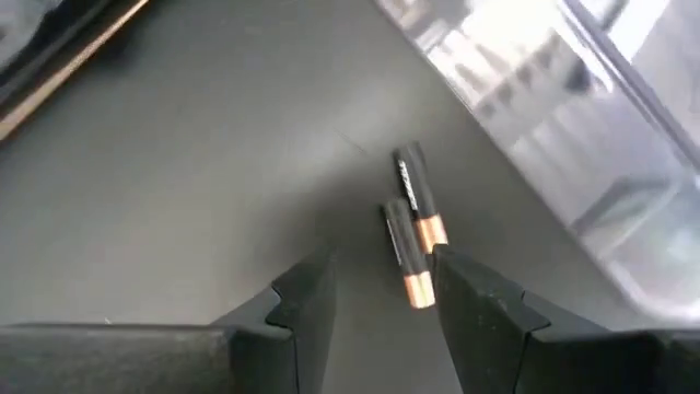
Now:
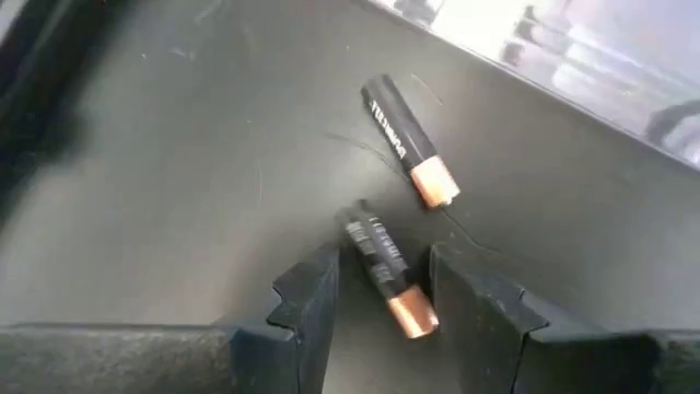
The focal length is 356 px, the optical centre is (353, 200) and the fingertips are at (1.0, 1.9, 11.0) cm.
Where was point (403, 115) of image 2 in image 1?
[425, 182]
